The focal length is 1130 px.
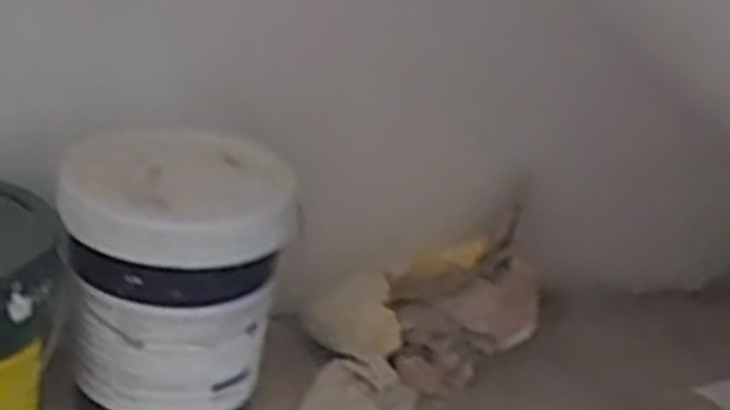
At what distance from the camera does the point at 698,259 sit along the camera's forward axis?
2.052 m

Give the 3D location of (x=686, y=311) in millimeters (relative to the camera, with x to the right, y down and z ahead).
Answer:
(531, 183, 2015)

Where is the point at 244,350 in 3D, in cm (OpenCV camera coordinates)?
(-15.4, 18.8, 144.1)

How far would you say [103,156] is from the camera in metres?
1.393

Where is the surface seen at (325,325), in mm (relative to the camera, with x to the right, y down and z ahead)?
(-61, 183, 1725)

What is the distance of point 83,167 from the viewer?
53.74 inches

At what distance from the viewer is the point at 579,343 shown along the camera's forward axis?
6.143 feet

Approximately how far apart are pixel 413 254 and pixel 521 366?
0.250 metres

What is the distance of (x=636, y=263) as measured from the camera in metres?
1.980

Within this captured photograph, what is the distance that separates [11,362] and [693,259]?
1236mm

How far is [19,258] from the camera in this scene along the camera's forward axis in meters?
1.401

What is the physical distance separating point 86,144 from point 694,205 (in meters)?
1.078

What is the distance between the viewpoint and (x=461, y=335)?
5.630ft

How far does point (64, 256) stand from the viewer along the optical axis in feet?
4.511

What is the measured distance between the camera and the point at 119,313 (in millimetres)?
1370

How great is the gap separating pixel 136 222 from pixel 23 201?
0.227 metres
